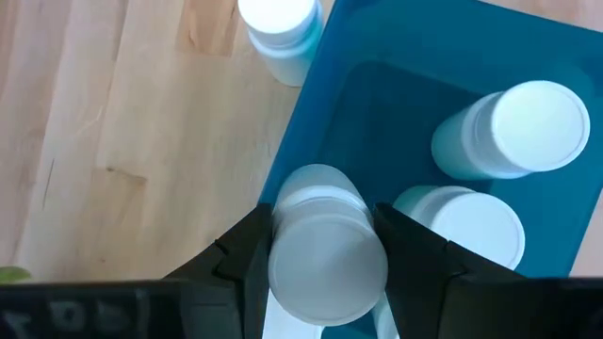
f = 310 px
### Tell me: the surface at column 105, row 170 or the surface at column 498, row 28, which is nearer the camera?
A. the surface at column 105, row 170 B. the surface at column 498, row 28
B

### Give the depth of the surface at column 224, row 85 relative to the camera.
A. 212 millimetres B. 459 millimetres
A

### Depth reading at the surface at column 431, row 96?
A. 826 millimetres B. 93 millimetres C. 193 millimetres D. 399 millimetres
C

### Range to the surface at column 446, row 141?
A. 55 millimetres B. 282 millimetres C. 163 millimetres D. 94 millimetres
C

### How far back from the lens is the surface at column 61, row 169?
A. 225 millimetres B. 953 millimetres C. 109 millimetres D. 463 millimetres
A

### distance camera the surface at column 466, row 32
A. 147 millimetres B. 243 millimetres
A

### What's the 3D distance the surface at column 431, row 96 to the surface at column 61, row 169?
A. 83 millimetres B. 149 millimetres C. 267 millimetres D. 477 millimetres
C

